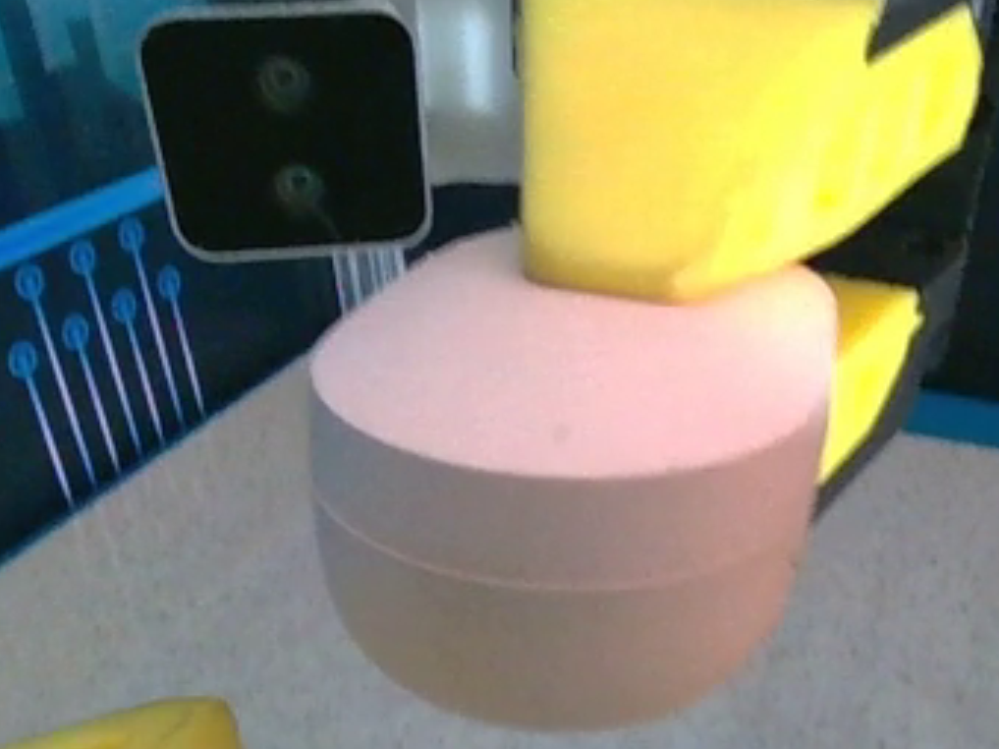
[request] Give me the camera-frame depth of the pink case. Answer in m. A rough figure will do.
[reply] 0.07 m
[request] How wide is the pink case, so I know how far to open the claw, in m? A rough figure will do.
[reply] 0.04 m
